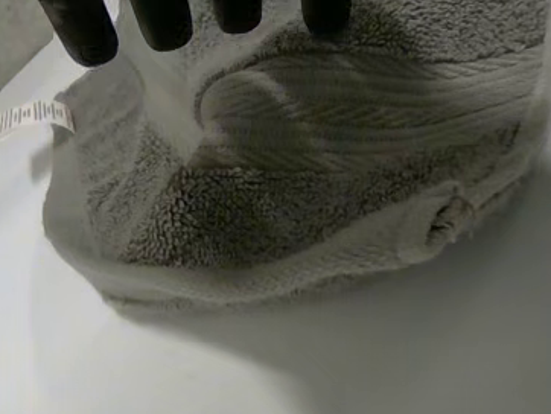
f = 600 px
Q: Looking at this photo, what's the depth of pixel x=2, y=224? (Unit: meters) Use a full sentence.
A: The camera is separated from pixel x=2, y=224 by 0.359 m.
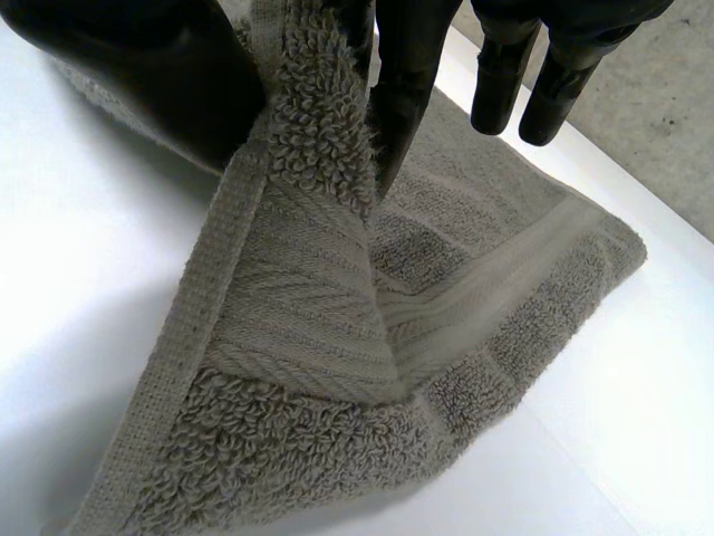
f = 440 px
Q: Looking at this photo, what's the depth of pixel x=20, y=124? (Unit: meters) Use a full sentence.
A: The camera is separated from pixel x=20, y=124 by 0.171 m.
